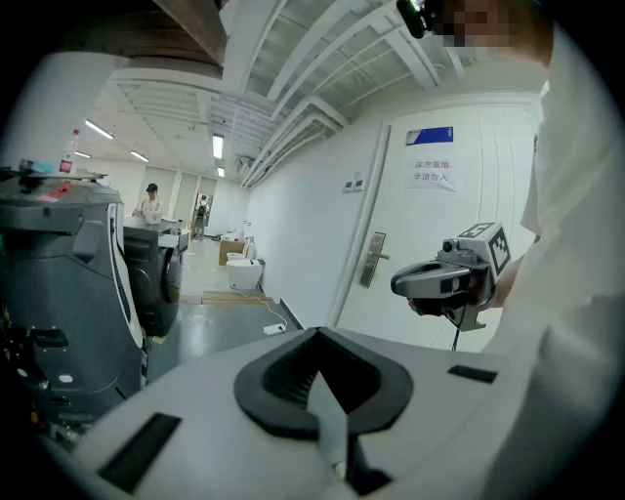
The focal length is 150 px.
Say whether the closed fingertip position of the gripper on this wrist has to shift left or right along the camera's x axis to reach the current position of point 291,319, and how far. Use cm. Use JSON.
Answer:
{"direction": "left", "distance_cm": 28.9}

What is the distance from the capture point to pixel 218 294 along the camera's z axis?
191.7cm

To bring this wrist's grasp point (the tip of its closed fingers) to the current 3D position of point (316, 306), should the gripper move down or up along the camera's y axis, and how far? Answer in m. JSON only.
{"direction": "down", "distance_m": 0.427}

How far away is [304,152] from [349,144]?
1.029 metres

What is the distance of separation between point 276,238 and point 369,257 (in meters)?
1.771

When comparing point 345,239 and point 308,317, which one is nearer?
point 345,239

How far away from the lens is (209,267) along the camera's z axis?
2990mm

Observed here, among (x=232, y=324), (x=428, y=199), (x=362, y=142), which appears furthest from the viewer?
(x=232, y=324)

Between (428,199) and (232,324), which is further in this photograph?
(232,324)

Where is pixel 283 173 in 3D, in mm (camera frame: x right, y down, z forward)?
(-587, -1504, 2530)

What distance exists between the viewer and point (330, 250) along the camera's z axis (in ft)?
4.058

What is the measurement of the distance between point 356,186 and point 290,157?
1944 millimetres

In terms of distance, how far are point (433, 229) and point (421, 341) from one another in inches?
20.77

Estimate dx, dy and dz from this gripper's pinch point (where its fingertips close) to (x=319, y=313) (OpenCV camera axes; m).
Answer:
(0.034, 0.482, 1.144)

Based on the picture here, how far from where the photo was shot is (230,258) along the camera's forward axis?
3.020m

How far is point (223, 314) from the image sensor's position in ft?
4.500

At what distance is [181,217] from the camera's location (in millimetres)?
4209

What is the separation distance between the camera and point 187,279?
2.096m

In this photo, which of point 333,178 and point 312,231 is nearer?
point 333,178

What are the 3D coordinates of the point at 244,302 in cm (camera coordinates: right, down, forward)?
(-95.7, 66.2, 184.4)

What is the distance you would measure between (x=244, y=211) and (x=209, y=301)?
409.5cm

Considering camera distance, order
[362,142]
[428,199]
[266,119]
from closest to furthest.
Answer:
[428,199], [362,142], [266,119]

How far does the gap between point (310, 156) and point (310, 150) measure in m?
0.135

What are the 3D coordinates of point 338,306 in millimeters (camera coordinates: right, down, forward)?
(167, 378, 1019)

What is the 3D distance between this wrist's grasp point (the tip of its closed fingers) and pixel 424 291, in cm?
13.5

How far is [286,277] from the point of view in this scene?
187.6 centimetres

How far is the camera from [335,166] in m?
1.309
